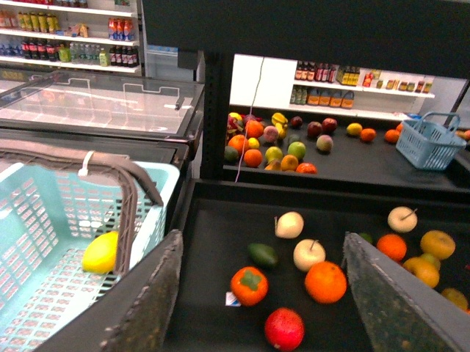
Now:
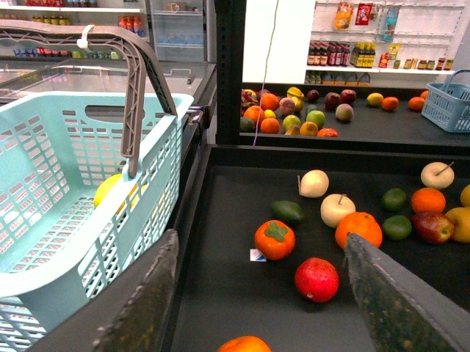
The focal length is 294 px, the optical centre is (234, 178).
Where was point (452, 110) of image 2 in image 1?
[422, 149]
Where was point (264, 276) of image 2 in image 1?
[237, 321]
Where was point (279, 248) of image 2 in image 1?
[252, 296]
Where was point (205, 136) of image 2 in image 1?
[190, 167]
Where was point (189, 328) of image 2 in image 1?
out of view
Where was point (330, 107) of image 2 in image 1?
[311, 135]
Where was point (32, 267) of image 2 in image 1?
[22, 330]
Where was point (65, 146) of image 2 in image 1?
[56, 203]
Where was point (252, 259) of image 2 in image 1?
[227, 303]
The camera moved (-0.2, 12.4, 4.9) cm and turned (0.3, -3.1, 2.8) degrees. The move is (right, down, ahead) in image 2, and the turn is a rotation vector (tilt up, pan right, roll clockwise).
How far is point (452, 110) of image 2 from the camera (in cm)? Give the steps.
Match in image 1: (422, 149)
Lens distortion: small
Corrected for the turn = (422, 149) rotated by (-0.3, 3.1, -2.8) degrees = (443, 140)
Parallax in y = 140 - 110 = 30 px
Pixels from centre = 140 - 178 = -38 px
Depth = (focal length · move down - pixels from centre · move ahead) / parallax = (294 · 12.4 - (-38) · 4.9) / 30 = (3645.6 - (-186.2)) / 30 = 3831.8 / 30 = 127.7 cm
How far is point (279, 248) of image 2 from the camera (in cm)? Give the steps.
Match in image 1: (252, 296)
Lens distortion: small
Corrected for the turn = (252, 296) rotated by (-0.3, 3.1, -2.8) degrees = (274, 297)
Parallax in y = 297 - 248 = 49 px
Pixels from centre = 297 - 178 = 119 px
Depth = (focal length · move down - pixels from centre · move ahead) / parallax = (294 · 12.4 - 119 · 4.9) / 49 = (3645.6 - 583.1) / 49 = 3062.5 / 49 = 62.5 cm
